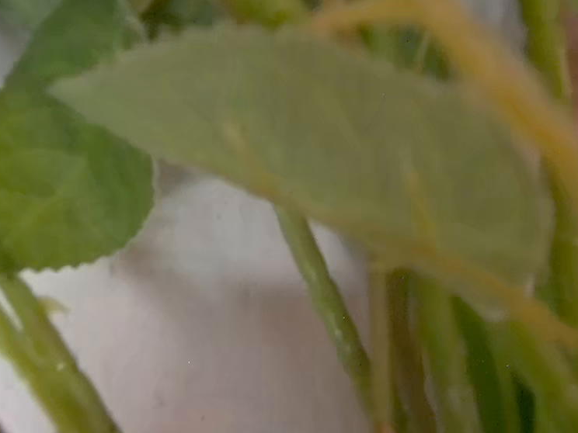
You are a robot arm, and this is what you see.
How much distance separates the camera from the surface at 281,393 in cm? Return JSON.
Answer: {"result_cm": 10.4}
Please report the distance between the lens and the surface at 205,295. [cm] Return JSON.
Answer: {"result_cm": 10.6}
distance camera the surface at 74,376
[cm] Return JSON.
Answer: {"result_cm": 9.6}
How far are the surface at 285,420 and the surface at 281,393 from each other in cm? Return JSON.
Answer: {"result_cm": 0.5}
